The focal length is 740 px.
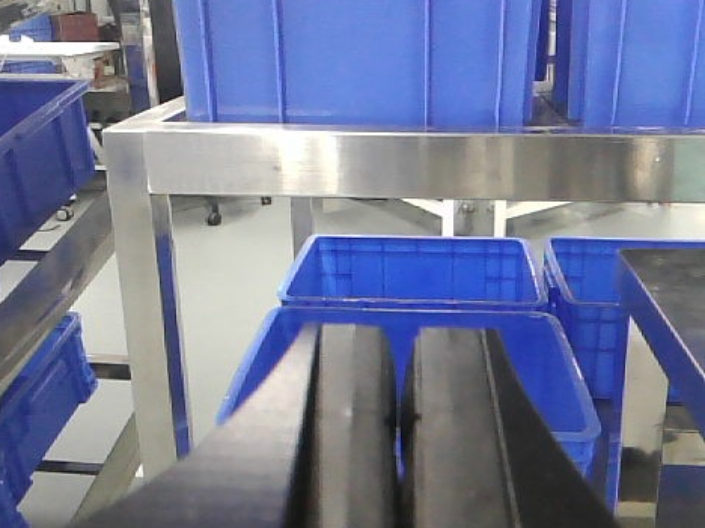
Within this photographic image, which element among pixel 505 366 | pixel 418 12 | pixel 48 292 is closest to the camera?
pixel 505 366

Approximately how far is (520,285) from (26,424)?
35.42 inches

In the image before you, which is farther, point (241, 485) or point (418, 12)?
point (418, 12)

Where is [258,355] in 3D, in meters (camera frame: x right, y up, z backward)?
(-0.123, -0.119, -0.989)

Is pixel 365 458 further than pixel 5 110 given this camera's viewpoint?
No

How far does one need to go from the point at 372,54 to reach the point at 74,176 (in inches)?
28.46

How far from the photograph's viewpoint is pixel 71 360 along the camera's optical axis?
144.7 cm

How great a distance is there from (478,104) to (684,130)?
18.1 cm

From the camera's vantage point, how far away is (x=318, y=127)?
2.159ft

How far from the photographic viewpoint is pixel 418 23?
25.32 inches

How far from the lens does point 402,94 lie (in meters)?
0.67

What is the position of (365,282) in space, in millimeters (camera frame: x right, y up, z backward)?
(25, -35, -1466)

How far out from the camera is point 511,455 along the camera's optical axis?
0.280 ft

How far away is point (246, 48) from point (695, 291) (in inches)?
17.09

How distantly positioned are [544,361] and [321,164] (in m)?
0.61

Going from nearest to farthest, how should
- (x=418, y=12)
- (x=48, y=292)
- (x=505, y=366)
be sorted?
(x=505, y=366) → (x=418, y=12) → (x=48, y=292)

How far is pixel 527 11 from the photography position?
0.63 meters

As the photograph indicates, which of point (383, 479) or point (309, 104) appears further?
point (309, 104)

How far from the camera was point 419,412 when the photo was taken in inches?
3.68

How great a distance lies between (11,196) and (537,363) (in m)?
0.79

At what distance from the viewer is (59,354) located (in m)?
1.40

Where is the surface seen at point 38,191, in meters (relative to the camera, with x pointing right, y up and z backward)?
(-0.468, 0.109, -1.127)

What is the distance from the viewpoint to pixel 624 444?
683mm
